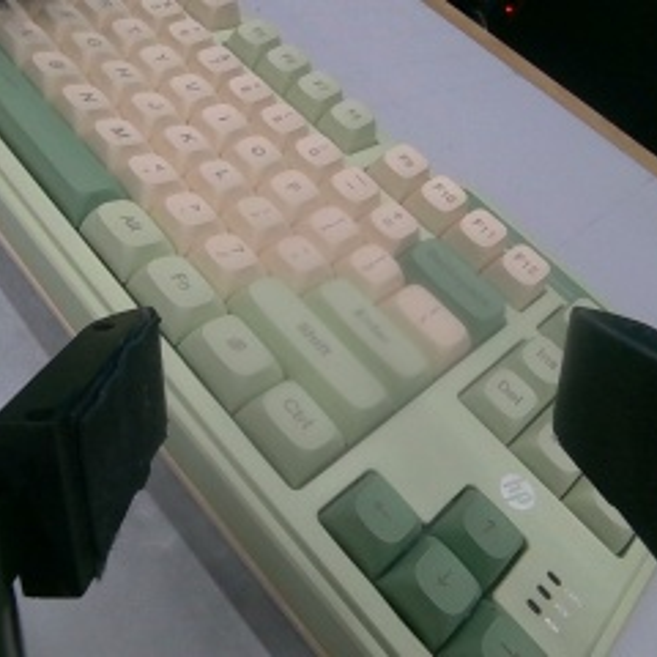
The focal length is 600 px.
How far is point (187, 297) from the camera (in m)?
0.153
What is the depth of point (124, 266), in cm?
15.8
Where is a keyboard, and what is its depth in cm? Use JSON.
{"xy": [192, 184], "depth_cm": 18.5}
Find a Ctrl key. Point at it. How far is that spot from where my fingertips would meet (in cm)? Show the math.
Where the fingertips would meet: pixel (360, 363), depth ≈ 11.2 cm
Ctrl key: pixel (291, 431), depth ≈ 13.8 cm
Forward = object depth - fingertip depth = 13.8 - 11.2 = 2.6 cm
Right of the fingertips ≈ -1.4 cm
Down from the fingertips ≈ 1.7 cm
Distance = sqrt(forward^2 + right^2 + down^2) = sqrt(2.6^2 + (-1.4)^2 + 1.7^2) = 3.4 cm
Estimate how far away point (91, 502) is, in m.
0.070
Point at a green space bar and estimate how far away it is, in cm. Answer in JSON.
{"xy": [75, 179], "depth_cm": 16.6}
